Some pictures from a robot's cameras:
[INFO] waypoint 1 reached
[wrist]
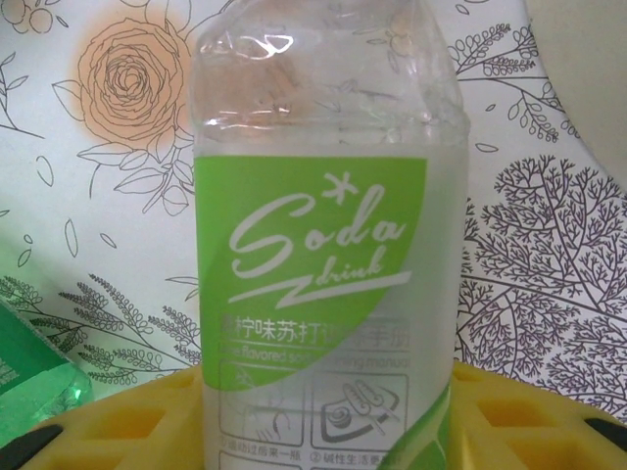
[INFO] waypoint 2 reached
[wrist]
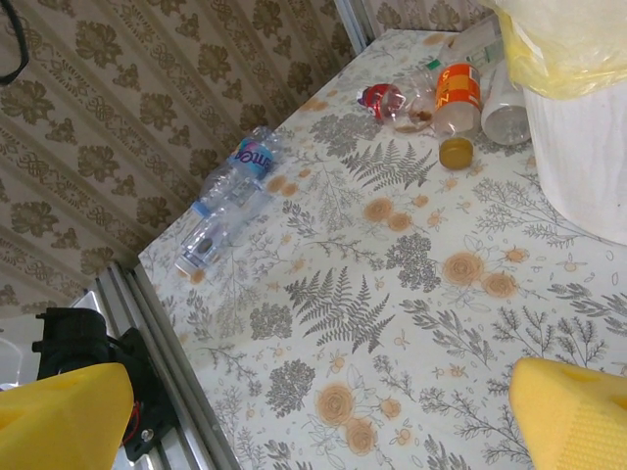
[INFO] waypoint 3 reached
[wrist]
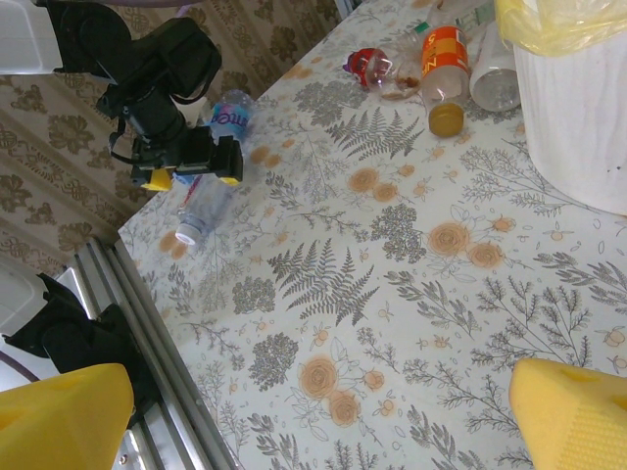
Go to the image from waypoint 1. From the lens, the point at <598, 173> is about 11.3 cm away.
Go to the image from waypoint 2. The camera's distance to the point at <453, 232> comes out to 44.2 cm.
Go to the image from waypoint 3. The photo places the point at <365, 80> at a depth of 57.6 cm.
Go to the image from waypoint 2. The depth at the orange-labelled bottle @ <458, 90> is 49.6 cm.
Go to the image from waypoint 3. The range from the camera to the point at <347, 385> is 36.2 cm.
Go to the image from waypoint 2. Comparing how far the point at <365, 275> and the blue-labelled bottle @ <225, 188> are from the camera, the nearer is the point at <365, 275>.
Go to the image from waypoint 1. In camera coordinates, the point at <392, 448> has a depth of 6.6 cm.
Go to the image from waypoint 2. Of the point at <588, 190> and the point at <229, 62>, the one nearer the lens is the point at <588, 190>.
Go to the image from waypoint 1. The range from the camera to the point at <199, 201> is 7.0 cm.
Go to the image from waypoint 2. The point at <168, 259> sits 66.9 cm from the camera.
